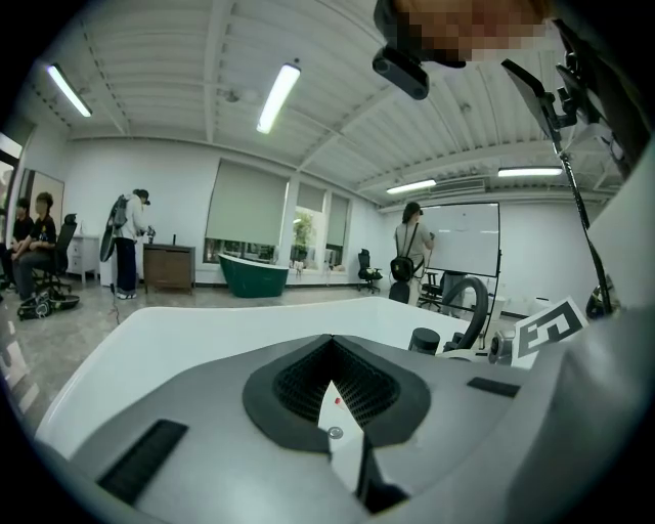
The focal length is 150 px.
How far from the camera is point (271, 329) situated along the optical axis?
692mm

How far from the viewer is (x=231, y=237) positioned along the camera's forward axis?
2.778 m

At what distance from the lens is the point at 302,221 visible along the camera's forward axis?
11.701 ft

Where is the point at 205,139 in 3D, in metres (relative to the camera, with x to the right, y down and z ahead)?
(-2.252, -2.170, 1.923)

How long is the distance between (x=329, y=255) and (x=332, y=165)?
2.223 metres

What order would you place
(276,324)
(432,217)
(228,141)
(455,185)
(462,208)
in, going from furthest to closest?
(455,185)
(228,141)
(432,217)
(462,208)
(276,324)

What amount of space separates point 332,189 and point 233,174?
2350 millimetres

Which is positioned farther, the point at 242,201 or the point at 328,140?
the point at 242,201

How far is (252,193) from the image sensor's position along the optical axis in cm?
288.4

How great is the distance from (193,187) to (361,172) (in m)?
3.549

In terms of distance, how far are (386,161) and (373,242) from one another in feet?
8.375

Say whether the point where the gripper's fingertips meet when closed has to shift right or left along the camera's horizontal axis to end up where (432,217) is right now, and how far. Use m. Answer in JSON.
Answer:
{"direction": "right", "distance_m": 1.417}

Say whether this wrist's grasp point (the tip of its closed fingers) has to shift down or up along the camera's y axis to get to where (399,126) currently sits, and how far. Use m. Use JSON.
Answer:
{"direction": "up", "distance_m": 2.026}

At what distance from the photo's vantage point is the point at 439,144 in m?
1.887

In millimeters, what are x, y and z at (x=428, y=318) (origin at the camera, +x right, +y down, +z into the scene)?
(631, 382, 861)

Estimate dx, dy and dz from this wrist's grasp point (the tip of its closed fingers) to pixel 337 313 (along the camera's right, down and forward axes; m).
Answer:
(0.038, 0.280, 0.808)

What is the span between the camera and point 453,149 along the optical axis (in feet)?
6.139

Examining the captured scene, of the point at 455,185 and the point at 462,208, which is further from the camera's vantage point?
the point at 455,185

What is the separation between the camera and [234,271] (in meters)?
2.174

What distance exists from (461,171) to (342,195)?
9.496ft

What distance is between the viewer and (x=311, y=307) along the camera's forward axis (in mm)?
820

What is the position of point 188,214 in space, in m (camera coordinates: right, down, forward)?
(-2.599, -0.831, 2.220)

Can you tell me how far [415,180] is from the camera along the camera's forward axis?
3161 millimetres

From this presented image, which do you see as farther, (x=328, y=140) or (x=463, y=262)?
(x=328, y=140)

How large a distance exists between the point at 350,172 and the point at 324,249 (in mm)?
1986

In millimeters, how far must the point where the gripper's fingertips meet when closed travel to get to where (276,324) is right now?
705

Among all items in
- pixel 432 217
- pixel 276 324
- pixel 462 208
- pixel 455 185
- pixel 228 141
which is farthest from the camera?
pixel 455 185
